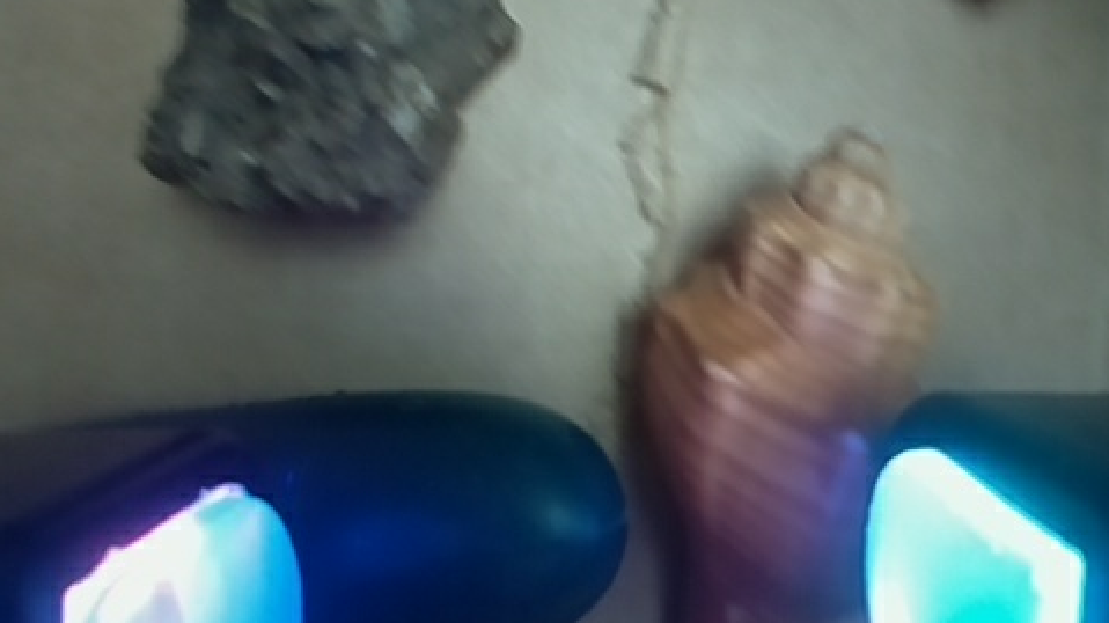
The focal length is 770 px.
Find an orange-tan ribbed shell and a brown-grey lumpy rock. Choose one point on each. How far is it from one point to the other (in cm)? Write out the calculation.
Orange-tan ribbed shell: pixel (779, 394), depth ≈ 7.3 cm
Brown-grey lumpy rock: pixel (327, 68), depth ≈ 6.7 cm
Offset across the image ≈ 5.1 cm
Depth offset = 7.3 - 6.7 = 0.6 cm
Straight-line distance = sqrt(offset across the image^2 + depth offset^2) = sqrt(5.1^2 + 0.6^2) = 5.1 cm
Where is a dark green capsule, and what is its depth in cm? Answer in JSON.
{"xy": [443, 522], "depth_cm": 8.0}
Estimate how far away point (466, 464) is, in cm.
8.3
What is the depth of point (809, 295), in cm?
7.4
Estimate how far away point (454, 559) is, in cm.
8.0
